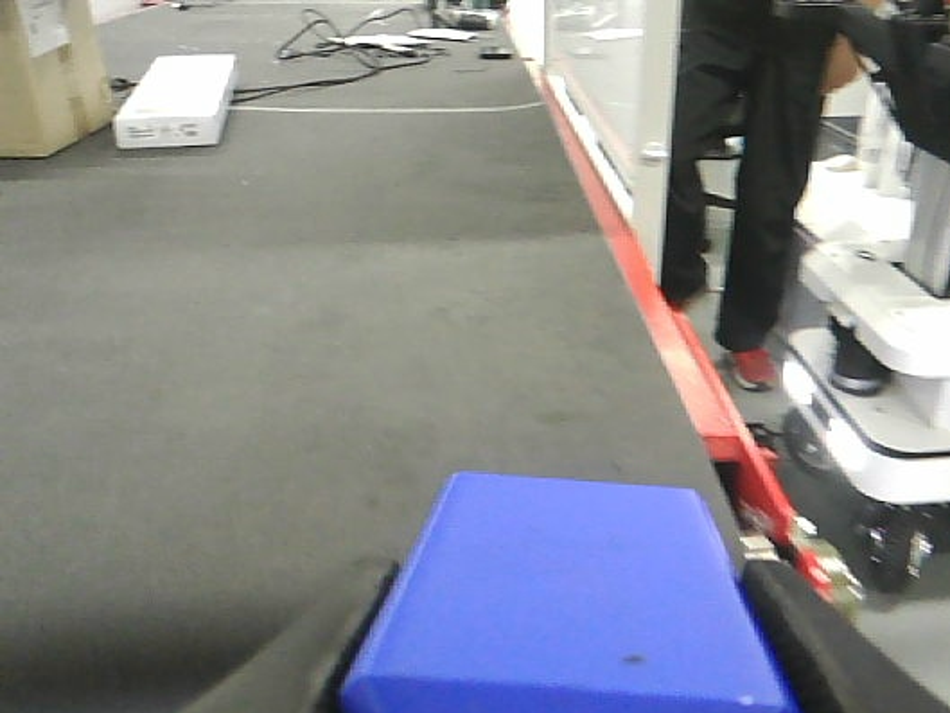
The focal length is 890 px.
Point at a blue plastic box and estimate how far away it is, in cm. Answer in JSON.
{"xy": [564, 692], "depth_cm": 8.6}
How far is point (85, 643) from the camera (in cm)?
48.4
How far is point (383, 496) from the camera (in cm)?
57.6
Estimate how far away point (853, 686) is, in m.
0.087
